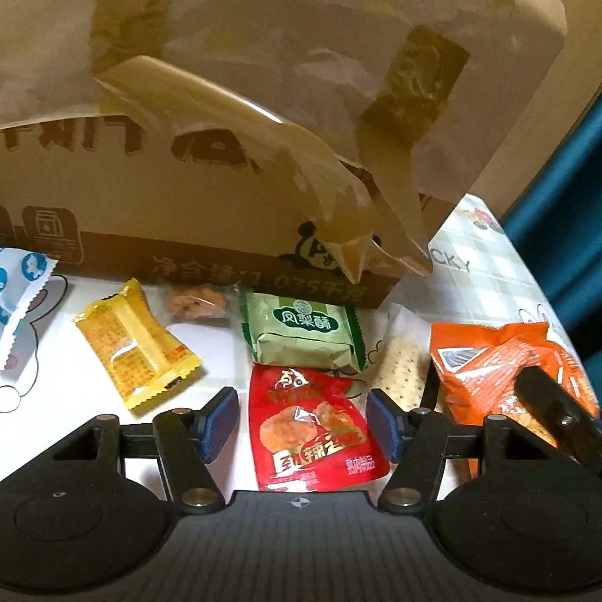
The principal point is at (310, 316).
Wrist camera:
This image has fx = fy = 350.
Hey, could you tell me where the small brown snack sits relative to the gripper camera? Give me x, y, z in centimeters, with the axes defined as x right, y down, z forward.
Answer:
(-5.6, -0.4, 17.8)
